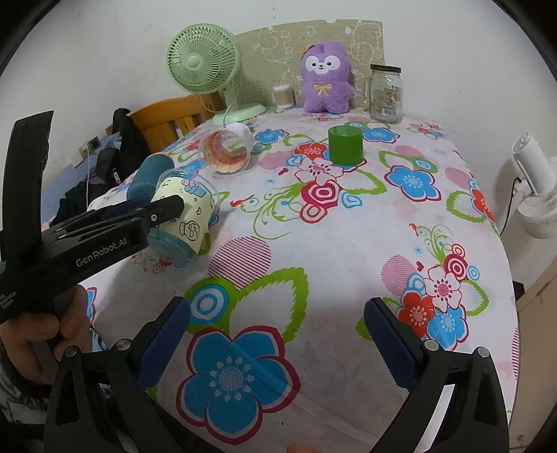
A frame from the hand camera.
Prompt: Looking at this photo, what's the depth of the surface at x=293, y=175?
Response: About 27.7 centimetres

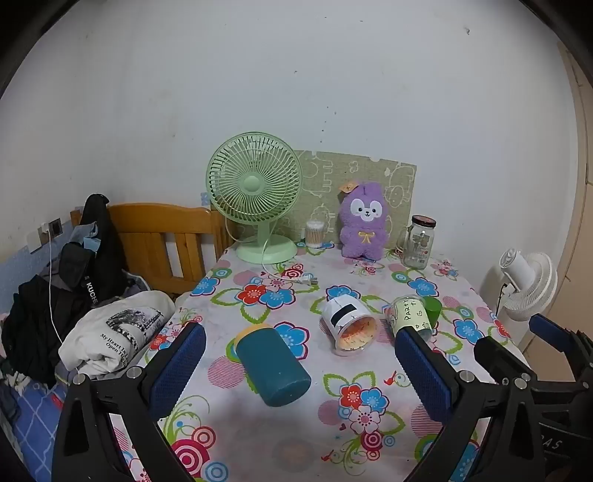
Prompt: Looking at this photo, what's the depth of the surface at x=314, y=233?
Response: About 68.0 centimetres

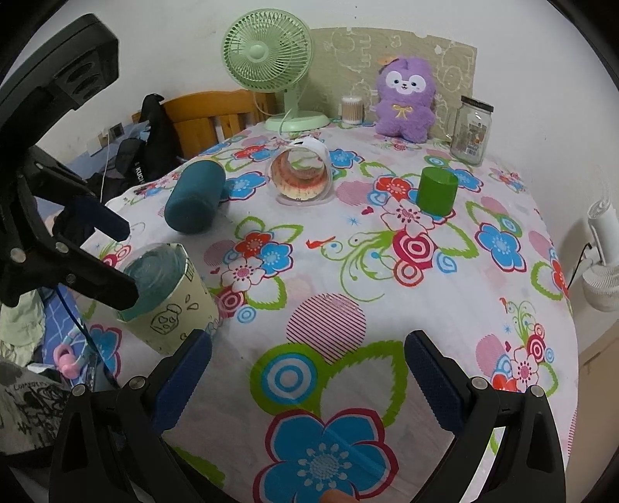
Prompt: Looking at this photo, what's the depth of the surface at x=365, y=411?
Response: About 13.1 centimetres

